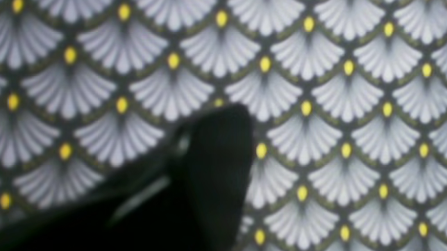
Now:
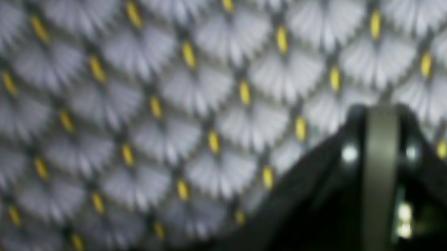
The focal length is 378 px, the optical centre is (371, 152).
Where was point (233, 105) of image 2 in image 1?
[289, 203]
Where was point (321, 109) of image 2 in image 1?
[367, 216]
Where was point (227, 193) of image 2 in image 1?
out of view
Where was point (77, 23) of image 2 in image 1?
[162, 110]
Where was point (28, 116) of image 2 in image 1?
[71, 187]
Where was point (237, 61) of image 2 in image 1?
[302, 165]
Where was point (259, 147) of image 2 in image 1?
[304, 245]
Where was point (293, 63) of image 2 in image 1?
[350, 174]
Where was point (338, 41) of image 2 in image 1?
[390, 162]
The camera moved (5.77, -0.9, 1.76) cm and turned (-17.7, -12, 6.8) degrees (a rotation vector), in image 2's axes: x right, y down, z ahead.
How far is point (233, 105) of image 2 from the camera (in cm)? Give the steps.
Match in image 1: (289, 203)
Lens distortion: small
Corrected for the turn = (289, 203) rotated by (17.7, 12, -6.8) degrees = (369, 90)
Shift in x = 369 − 233 = 136 px
Pixels from centre = 369 − 371 = -2 px
Depth = (focal length × move right − pixels from centre × move ahead) / shift = (378 × 5.77 − (-2) × 1.76) / 136 = (2181.06 − (-3.52)) / 136 = 2184.58 / 136 = 16.1 cm
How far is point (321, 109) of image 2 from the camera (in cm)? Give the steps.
Match in image 1: (367, 216)
Lens distortion: small
Corrected for the turn = (367, 216) rotated by (17.7, 12, -6.8) degrees = (448, 93)
Shift in x = 448 − 321 = 127 px
Pixels from centre = 448 − 371 = 77 px
Depth = (focal length × move right − pixels from centre × move ahead) / shift = (378 × 5.77 − 77 × 1.76) / 127 = (2181.06 − 135.52) / 127 = 2045.54 / 127 = 16.1 cm
